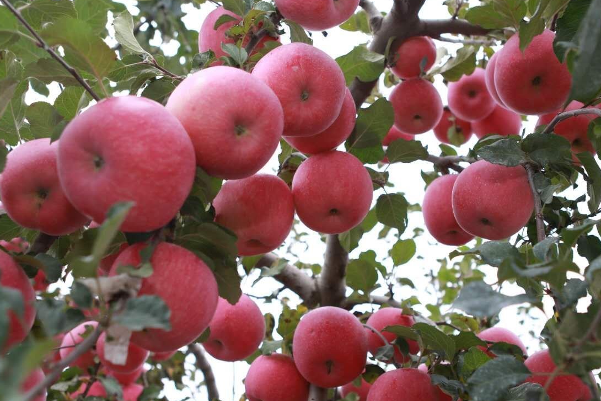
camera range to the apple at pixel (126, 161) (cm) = 42.2
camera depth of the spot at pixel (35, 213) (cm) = 48.8
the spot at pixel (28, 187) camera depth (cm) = 48.5
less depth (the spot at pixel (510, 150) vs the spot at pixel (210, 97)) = spot at pixel (210, 97)
